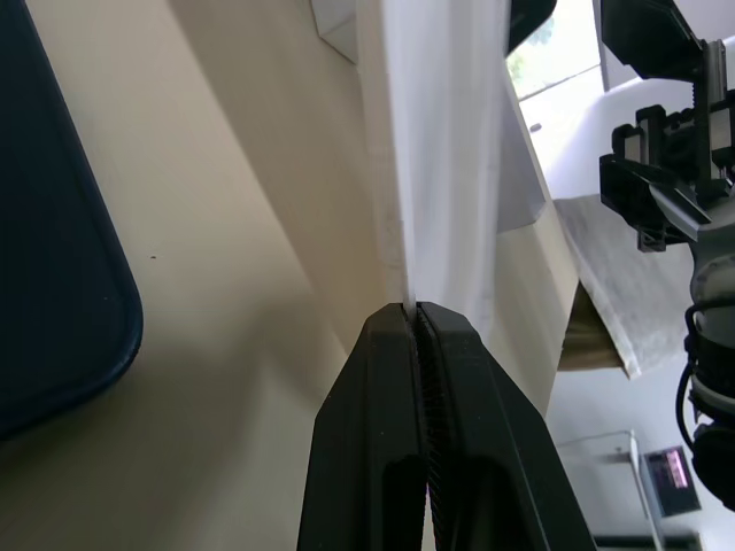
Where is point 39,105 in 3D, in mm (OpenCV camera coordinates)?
(-63, -33, 85)

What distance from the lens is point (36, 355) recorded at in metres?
0.072

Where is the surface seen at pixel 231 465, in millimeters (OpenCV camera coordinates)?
(-29, 40, 95)

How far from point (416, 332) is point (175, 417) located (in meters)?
0.051

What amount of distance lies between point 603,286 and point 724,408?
1.875ft

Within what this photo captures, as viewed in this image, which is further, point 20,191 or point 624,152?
point 624,152

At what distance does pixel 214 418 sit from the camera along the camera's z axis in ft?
0.313

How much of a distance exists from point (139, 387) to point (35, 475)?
0.021 metres

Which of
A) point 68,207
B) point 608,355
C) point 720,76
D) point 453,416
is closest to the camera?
point 453,416

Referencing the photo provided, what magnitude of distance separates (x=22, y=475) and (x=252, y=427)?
4.4cm

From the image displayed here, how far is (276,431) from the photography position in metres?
0.108

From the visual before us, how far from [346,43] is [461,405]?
7.31 inches

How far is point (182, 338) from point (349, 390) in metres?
0.045

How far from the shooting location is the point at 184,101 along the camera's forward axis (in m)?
0.117

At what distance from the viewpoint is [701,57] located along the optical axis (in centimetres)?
20.1

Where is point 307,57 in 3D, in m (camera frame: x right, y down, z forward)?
(-0.024, -0.088, 0.179)

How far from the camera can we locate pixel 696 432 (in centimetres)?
32.6

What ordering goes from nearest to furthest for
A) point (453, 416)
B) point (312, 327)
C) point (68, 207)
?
point (453, 416) → point (68, 207) → point (312, 327)

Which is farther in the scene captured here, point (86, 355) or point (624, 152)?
point (624, 152)

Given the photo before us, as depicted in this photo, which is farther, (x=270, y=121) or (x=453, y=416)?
(x=270, y=121)

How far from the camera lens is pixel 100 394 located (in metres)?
0.079

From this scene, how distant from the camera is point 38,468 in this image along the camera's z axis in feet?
0.229

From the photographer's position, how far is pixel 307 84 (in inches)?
6.76
